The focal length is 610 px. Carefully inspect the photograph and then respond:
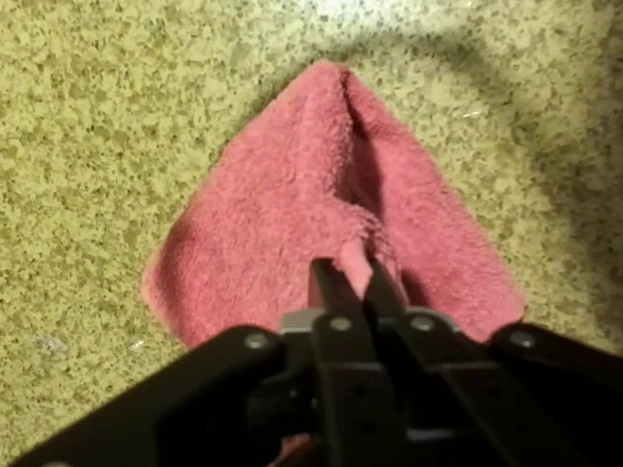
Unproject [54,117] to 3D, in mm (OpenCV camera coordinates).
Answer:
(-140, -63, 320)

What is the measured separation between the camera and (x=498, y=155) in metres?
0.28

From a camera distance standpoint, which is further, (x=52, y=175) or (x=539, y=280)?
(x=52, y=175)

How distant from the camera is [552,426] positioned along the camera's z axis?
0.10 meters

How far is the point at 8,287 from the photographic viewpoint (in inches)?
13.37

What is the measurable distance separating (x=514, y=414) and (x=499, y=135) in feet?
0.67

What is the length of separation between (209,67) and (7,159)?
0.13 meters

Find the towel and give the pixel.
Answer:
(245,227)

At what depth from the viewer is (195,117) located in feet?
1.00

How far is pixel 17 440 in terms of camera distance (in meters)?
0.35

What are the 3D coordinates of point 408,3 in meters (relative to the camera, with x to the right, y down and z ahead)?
(0.042, -0.103, 0.280)

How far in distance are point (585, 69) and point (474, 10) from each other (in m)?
0.05

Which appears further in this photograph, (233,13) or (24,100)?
(24,100)

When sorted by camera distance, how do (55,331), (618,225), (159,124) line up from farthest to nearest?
(55,331), (159,124), (618,225)

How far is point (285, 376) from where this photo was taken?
0.12m

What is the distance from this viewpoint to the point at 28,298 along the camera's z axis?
338 mm

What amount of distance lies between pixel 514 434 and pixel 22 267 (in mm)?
314

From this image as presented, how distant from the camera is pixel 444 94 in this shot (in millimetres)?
283
